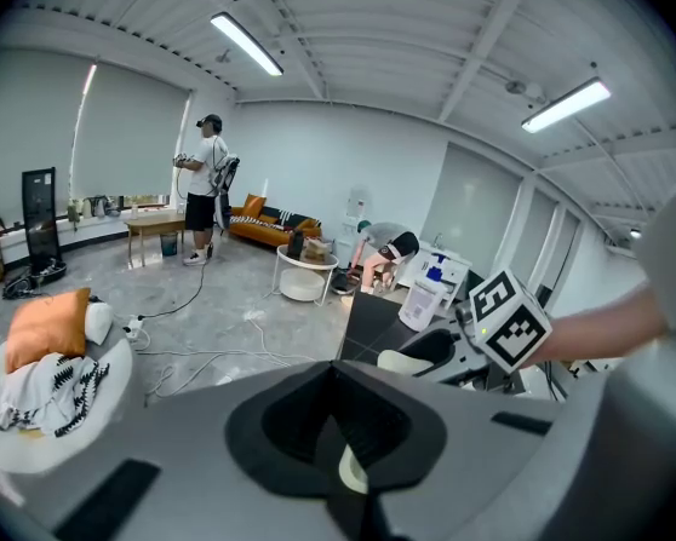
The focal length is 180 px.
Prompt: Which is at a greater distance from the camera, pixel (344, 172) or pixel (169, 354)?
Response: pixel (344, 172)

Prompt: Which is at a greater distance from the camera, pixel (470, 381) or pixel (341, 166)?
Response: pixel (341, 166)

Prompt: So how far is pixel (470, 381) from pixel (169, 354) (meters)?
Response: 1.30 metres

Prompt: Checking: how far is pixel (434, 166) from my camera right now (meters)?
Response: 2.44 metres

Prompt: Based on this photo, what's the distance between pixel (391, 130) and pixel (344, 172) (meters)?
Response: 1.02 metres

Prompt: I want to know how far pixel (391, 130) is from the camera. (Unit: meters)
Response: 2.39 metres

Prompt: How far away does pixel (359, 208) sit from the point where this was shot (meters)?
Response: 2.65 metres

